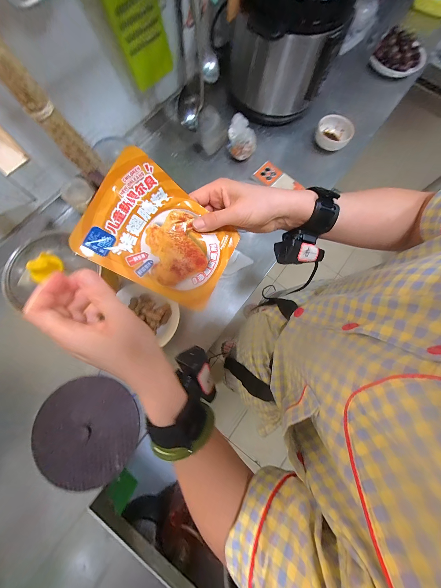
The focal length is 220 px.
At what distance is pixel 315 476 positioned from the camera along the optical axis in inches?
7.97

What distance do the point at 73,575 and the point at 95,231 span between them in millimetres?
777

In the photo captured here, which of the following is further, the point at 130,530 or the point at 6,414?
the point at 6,414

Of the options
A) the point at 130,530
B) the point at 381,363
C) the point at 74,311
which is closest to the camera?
the point at 381,363

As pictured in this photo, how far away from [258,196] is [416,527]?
0.897ft

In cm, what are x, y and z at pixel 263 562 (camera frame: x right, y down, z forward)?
(3.5, 21.8, 17.5)

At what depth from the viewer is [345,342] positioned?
8.04 inches

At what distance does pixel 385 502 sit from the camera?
0.134 metres

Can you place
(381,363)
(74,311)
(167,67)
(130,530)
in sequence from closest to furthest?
(381,363), (74,311), (130,530), (167,67)

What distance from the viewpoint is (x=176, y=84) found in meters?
0.552

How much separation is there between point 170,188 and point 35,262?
11.62 inches

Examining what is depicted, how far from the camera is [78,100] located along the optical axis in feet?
1.525

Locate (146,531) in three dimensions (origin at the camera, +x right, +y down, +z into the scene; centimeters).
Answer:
(-15.8, 50.6, 45.8)

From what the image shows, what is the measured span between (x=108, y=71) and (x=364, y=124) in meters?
1.021

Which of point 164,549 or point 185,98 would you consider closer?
point 164,549

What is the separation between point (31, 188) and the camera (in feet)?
1.604

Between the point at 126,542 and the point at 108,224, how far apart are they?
1.943ft

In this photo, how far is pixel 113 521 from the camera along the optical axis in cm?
42.9

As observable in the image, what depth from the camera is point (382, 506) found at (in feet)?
0.439

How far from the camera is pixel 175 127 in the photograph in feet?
2.031

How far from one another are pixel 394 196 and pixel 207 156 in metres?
0.510

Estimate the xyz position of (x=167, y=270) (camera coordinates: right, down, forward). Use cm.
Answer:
(-5.8, -2.6, 23.8)

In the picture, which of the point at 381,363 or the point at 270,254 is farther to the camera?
the point at 270,254
